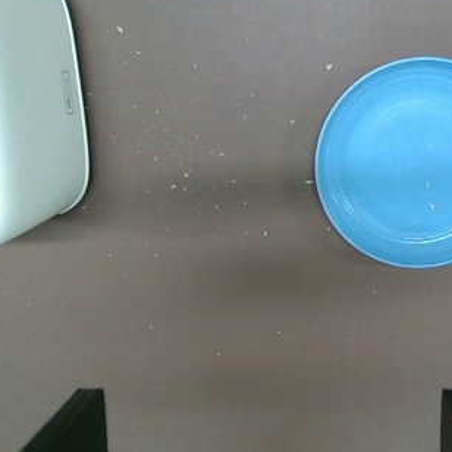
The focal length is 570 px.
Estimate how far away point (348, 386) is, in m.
0.60
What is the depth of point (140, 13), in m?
0.52
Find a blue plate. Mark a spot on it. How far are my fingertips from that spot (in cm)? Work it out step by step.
Where the fingertips would meet: at (275, 400), depth ≈ 16.4 cm
Blue plate: at (421, 148), depth ≈ 54.1 cm
Ahead = object depth − fingertip depth = 54.1 − 16.4 = 37.7 cm
Right of the fingertips ≈ 11.5 cm
Down from the fingertips ≈ -9.7 cm
Total distance = √(ahead² + right² + down²) = √(37.7² + 11.5² + (-9.7)²) = 40.6 cm
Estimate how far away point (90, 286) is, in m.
0.58
